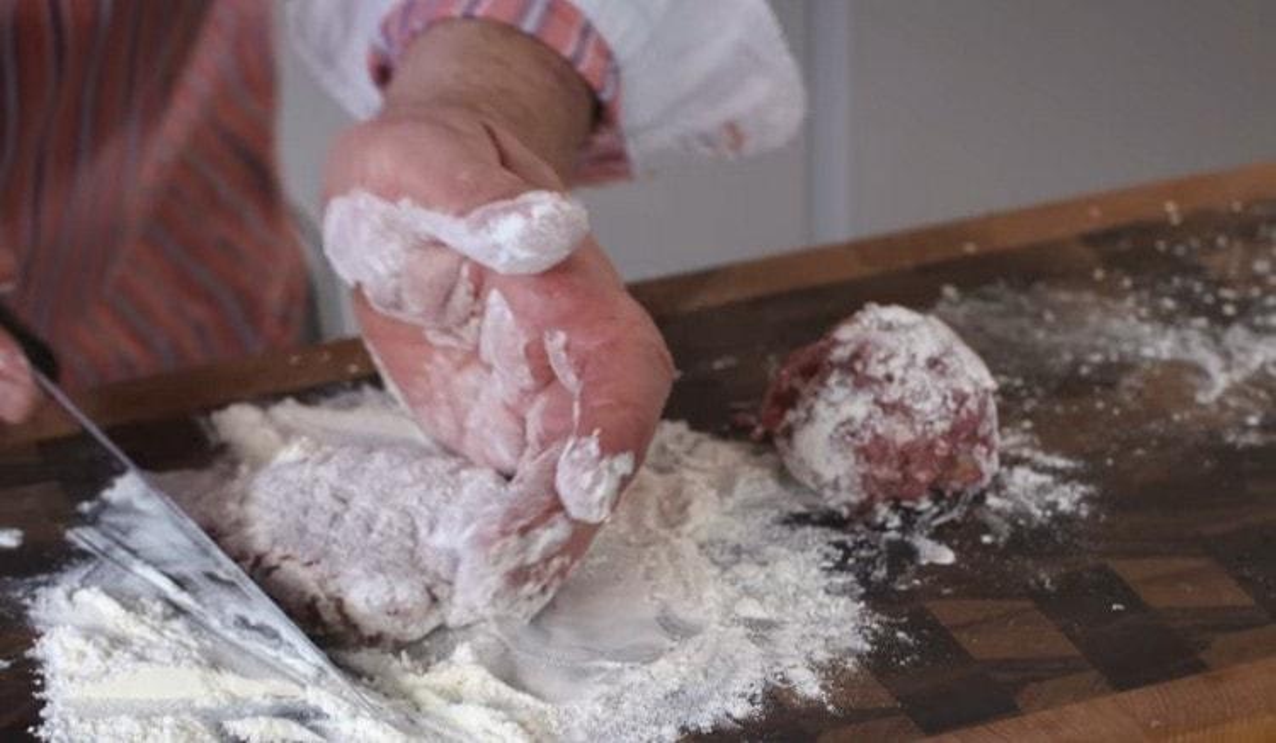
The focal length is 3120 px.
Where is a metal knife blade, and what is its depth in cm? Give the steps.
Position in the image: (210, 580)
Endpoints: (33, 373), (451, 737)
Apparent size = √((451 − 33)² + (737 − 373)²) = 554 px
Actual size ≈ 16.8 cm
Depth = focal length × actual size / apparent size = 3120 × 16.8 / 554 = 94.6 cm
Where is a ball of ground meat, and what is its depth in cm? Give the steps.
Position in the image: (885, 410)
Endpoints: (763, 408), (996, 412)
Apparent size = √((996 − 763)² + (412 − 408)²) = 233 px
Actual size ≈ 7.4 cm
Depth = focal length × actual size / apparent size = 3120 × 7.4 / 233 = 99.1 cm
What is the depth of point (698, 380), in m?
1.077
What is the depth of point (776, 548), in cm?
97.7
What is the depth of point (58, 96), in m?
1.132
